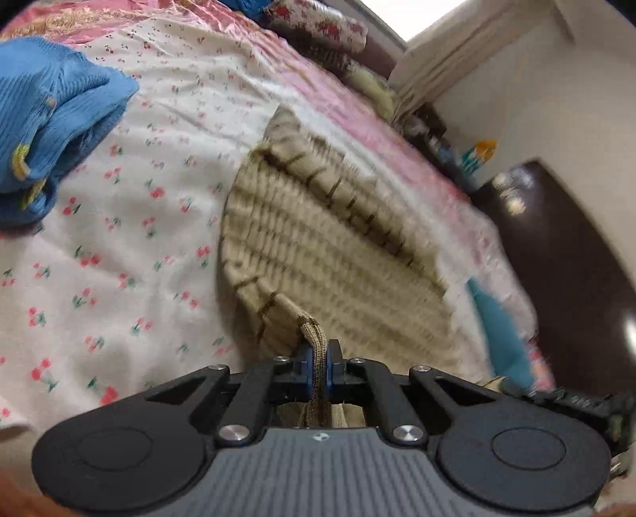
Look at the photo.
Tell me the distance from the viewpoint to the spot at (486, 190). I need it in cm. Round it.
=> 156 cm
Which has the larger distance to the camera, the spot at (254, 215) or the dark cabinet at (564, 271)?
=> The dark cabinet at (564, 271)
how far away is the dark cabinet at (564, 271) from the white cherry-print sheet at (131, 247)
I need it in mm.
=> 1560 mm
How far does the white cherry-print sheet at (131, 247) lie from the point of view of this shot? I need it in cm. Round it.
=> 17 cm
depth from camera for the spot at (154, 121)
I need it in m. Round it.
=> 0.23 m
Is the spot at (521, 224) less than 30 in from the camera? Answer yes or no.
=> No
